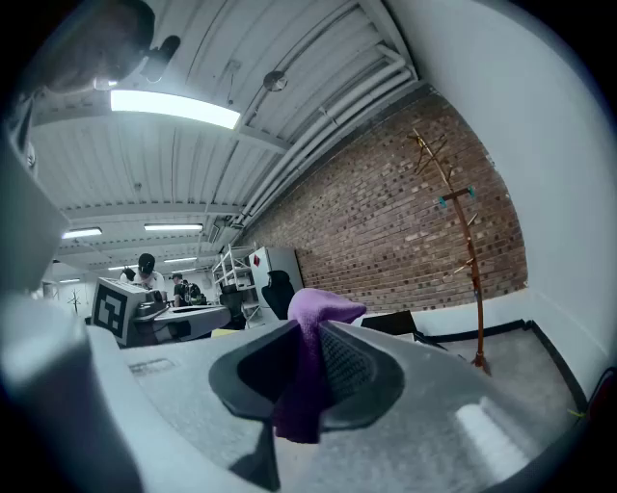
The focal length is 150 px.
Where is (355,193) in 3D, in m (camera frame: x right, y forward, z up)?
(0.522, 1.566, 0.649)

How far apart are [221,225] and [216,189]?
118.2 cm

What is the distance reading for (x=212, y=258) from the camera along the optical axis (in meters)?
4.50

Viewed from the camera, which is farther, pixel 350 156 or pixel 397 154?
pixel 350 156

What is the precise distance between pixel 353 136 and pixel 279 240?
2009 millimetres

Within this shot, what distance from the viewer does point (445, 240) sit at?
3.274ft

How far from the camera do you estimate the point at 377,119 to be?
4.066ft

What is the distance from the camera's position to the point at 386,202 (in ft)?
4.41

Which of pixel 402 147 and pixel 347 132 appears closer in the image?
pixel 402 147

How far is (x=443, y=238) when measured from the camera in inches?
39.70

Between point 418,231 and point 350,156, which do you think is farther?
point 350,156

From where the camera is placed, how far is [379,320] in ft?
3.51

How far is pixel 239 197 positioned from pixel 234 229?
108.9 centimetres

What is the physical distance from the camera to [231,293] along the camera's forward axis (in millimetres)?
2354

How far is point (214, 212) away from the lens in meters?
2.69

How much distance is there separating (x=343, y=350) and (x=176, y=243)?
4996 millimetres

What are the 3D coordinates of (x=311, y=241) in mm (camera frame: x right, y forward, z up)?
(32, 2096, 122)

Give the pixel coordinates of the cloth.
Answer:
(311, 358)
